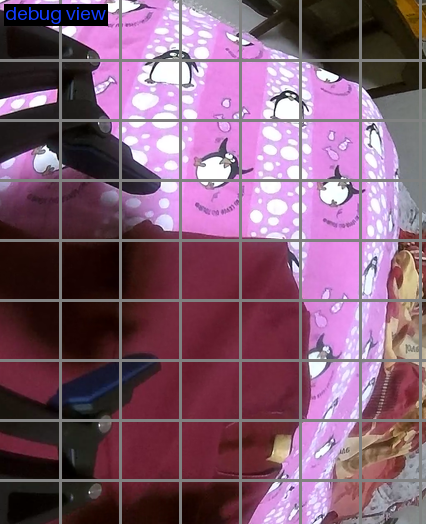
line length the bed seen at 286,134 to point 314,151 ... 4 centimetres
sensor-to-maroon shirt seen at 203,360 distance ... 20 centimetres
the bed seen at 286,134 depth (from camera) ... 25 centimetres
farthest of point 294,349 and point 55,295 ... point 294,349
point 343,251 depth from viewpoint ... 25 centimetres
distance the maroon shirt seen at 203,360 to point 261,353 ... 6 centimetres
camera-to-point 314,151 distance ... 26 centimetres
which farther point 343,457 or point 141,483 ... point 343,457
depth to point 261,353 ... 23 centimetres
